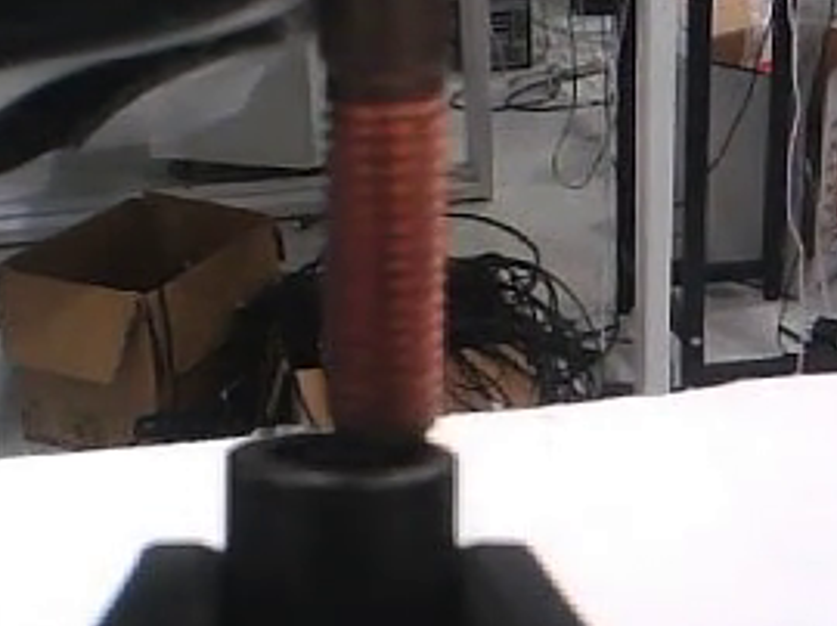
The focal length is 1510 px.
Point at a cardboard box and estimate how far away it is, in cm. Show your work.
Location: (110, 314)
Opposite edges: (18, 377), (278, 247)
Size in the image = √((278 − 18)² + (377 − 247)²) = 291 px
Real size ≈ 41.4 cm
Depth = focal length × real size / size in the image = 1510 × 41.4 / 291 = 214.8 cm
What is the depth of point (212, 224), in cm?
226.0
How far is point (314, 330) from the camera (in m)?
2.004
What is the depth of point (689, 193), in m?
2.068
